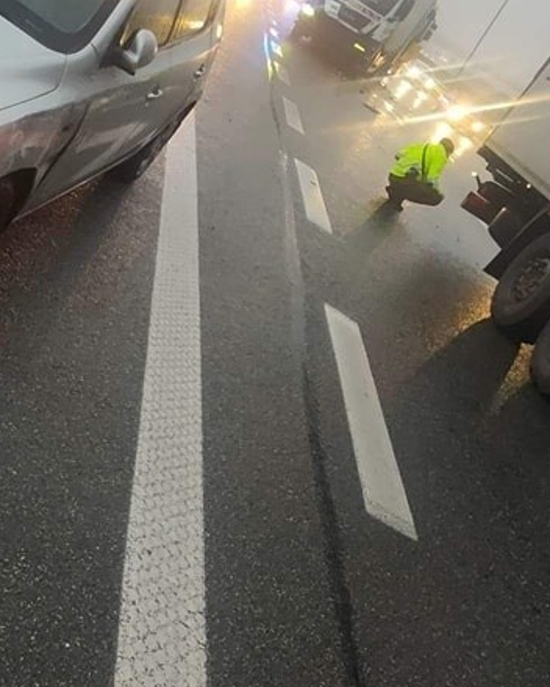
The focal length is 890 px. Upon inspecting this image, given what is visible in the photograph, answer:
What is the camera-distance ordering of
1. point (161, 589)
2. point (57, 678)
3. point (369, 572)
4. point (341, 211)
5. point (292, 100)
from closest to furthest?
1. point (57, 678)
2. point (161, 589)
3. point (369, 572)
4. point (341, 211)
5. point (292, 100)

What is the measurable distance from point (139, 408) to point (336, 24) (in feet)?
54.7

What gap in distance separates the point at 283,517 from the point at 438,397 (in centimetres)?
227

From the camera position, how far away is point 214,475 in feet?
12.3

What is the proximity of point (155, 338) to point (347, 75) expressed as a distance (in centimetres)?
1628

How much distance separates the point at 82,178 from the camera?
429cm

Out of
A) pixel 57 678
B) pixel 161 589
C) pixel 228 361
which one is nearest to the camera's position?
pixel 57 678

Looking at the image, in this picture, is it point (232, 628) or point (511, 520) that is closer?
point (232, 628)

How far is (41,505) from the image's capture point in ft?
9.91

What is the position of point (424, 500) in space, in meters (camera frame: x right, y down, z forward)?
(0.70, 0.73, 4.43)

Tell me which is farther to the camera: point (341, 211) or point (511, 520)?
point (341, 211)

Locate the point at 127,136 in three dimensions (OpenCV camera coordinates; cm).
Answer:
(-79, -111, 466)

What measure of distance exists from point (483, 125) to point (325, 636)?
17.9m

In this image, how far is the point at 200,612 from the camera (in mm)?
3007

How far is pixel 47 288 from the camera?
434 cm

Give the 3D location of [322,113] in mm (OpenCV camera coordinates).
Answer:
(718, -3530, 13423)

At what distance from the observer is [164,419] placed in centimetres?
388

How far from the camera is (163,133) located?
238 inches

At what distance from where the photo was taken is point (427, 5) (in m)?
21.0

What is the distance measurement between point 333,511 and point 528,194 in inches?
213

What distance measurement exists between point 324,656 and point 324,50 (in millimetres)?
17978

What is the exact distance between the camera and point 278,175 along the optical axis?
8.53 metres
